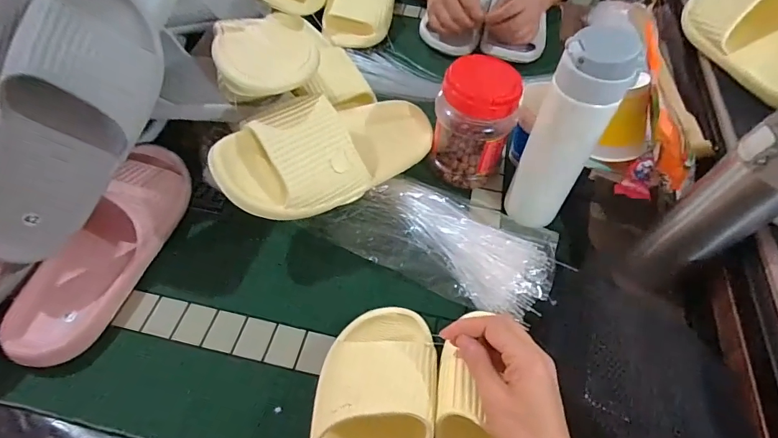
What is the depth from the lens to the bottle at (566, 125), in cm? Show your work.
Edge pixels: (628, 25), (510, 218)
True size across the line of sight: about 22.3 cm
Size in pixels = sqrt((628 - 510)^2 + (218 - 25)^2) = 226 px
Focal length: about 430 px
Distance = focal length * true size / size in pixels = 430 * 22.3 / 226 = 42.4 cm
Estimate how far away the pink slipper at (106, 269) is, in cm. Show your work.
Edge pixels: (176, 154), (19, 364)
True size across the line of sight: about 26.2 cm
Size in pixels = sqrt((176 - 19)^2 + (364 - 154)^2) = 262 px
Distance = focal length * true size / size in pixels = 430 * 26.2 / 262 = 43.0 cm
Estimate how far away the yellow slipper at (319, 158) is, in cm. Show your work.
Edge pixels: (231, 202), (413, 103)
True size across the line of sight: about 22.6 cm
Size in pixels = sqrt((413 - 231)^2 + (202 - 103)^2) = 207 px
Distance = focal length * true size / size in pixels = 430 * 22.6 / 207 = 46.9 cm
